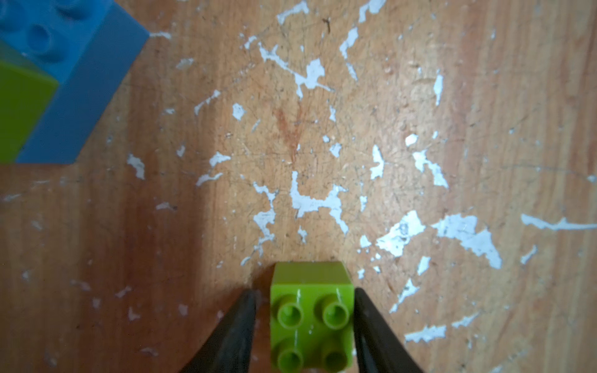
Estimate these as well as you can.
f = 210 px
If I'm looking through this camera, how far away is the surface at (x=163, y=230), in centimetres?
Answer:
about 9.3 centimeters
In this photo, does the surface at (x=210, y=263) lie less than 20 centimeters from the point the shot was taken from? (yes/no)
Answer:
yes
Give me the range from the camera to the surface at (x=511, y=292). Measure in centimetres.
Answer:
about 10.1 centimeters
